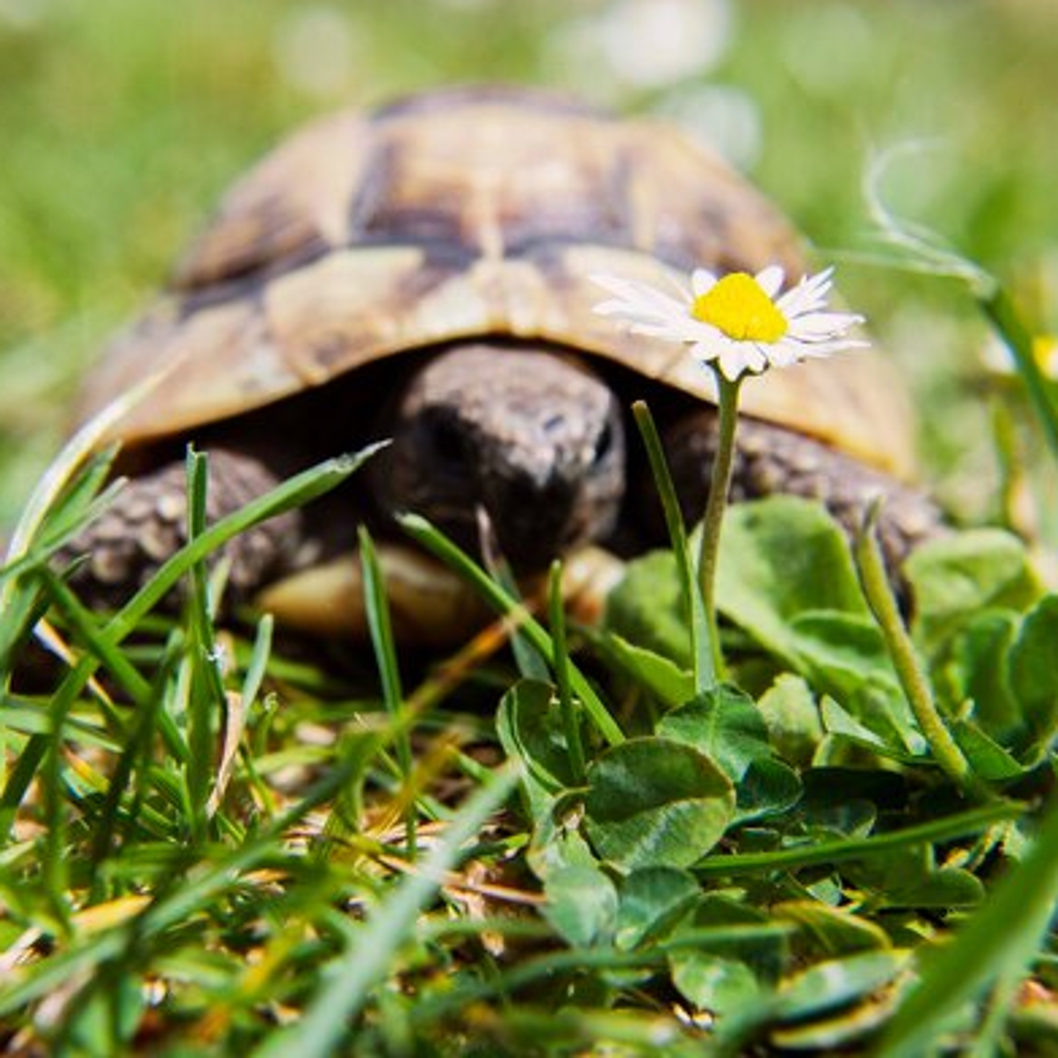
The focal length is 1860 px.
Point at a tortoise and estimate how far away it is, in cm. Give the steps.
Position in the image: (466, 355)
Endpoints: (85, 396), (880, 355)
Size in the image = √((880 - 85)² + (396 - 355)²) = 796 px
Actual size ≈ 9.1 cm
Distance from the camera = focal length × actual size / size in the image = 1860 × 9.1 / 796 = 21.3 cm
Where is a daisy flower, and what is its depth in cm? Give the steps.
Position in the image: (729, 353)
Endpoints: (702, 688), (740, 277)
Size in the image = √((740 - 702)² + (688 - 277)²) = 413 px
Actual size ≈ 3.5 cm
Distance from the camera = focal length × actual size / size in the image = 1860 × 3.5 / 413 = 15.8 cm
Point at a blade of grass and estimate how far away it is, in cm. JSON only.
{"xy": [1043, 861], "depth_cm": 12.8}
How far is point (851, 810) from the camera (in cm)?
15.5
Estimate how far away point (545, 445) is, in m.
0.19
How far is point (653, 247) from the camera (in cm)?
21.8
